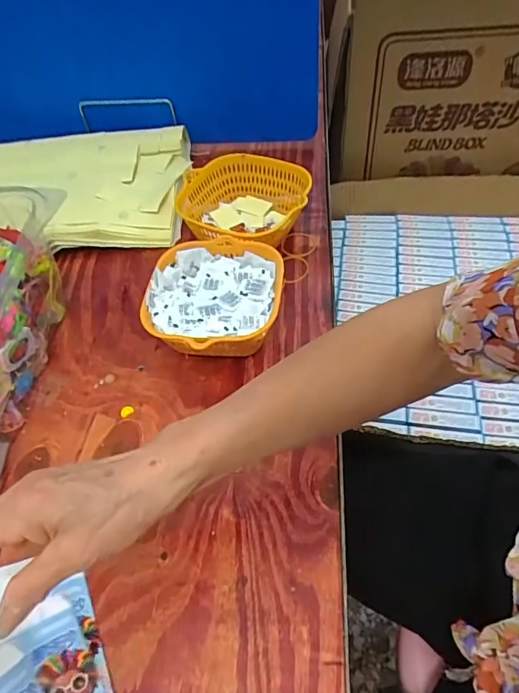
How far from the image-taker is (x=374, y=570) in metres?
0.592

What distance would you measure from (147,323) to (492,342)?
12.10 inches

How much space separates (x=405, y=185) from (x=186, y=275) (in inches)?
19.47

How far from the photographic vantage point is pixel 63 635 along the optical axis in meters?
0.335

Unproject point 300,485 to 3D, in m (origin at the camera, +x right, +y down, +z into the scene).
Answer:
(0.036, 0.121, 0.405)

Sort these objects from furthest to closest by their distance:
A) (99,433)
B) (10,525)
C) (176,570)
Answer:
1. (99,433)
2. (176,570)
3. (10,525)

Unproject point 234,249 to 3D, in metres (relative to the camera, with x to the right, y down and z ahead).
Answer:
(-0.028, -0.106, 0.505)

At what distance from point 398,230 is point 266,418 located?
2.089 feet

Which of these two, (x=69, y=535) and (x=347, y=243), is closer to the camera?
(x=69, y=535)

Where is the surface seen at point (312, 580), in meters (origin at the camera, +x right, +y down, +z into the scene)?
(0.041, 0.182, 0.359)

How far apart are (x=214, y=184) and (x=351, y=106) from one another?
0.367m

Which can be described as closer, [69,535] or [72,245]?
[69,535]

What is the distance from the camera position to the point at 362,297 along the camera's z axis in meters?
0.748

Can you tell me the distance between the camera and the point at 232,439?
0.292 meters

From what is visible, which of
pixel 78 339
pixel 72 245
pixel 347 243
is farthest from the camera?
pixel 347 243

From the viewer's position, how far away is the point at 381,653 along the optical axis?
2.773ft

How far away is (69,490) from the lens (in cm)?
26.9

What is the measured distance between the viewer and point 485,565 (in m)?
0.556

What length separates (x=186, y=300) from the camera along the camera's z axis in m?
0.487

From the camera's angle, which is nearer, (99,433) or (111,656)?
(111,656)

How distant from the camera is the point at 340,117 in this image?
2.732ft

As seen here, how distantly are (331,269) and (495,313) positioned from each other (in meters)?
0.312

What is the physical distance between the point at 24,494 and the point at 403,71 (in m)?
0.762
